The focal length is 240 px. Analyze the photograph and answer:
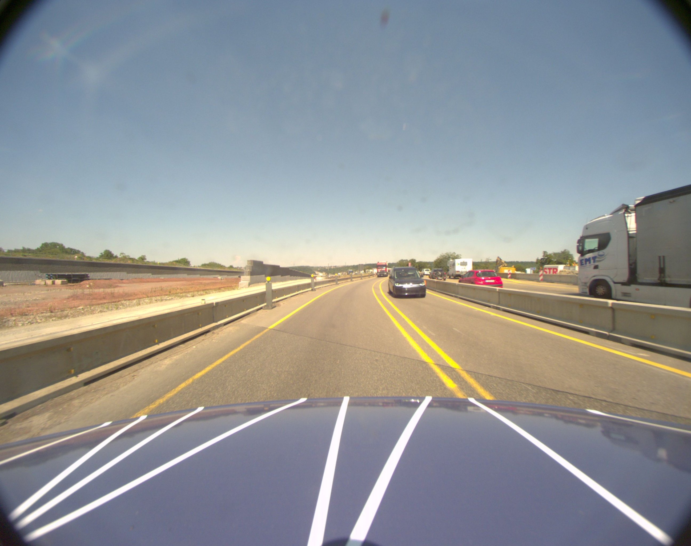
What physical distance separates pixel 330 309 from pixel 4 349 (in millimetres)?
9456

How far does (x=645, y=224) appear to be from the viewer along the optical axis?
879 centimetres

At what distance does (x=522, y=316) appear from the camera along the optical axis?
7555 millimetres

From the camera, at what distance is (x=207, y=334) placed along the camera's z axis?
21.8 feet

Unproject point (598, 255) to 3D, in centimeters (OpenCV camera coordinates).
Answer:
(1108, -91, 1067)

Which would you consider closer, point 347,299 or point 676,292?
point 676,292

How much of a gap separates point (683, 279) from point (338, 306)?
11.9 m

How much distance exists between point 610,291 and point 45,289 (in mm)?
56606

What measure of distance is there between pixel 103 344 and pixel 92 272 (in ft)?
256

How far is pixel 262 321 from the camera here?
8.88 metres

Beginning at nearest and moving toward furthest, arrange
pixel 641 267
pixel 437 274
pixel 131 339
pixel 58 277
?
pixel 131 339, pixel 641 267, pixel 437 274, pixel 58 277

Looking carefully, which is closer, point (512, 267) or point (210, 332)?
point (210, 332)

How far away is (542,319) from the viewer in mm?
6773

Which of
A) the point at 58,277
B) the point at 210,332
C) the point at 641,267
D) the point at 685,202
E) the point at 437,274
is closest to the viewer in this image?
the point at 210,332

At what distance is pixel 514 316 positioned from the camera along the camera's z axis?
787 cm

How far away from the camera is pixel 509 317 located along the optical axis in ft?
27.2

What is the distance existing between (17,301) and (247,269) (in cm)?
2594

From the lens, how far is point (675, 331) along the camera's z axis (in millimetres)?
3932

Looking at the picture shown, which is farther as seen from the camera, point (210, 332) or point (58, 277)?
point (58, 277)

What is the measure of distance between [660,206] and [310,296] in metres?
16.5

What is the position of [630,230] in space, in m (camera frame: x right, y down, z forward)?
(10.82, -1.72, 9.25)

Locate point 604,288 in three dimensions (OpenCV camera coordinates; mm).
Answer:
(11060, 536, 10410)

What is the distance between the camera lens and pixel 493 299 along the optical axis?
30.6ft
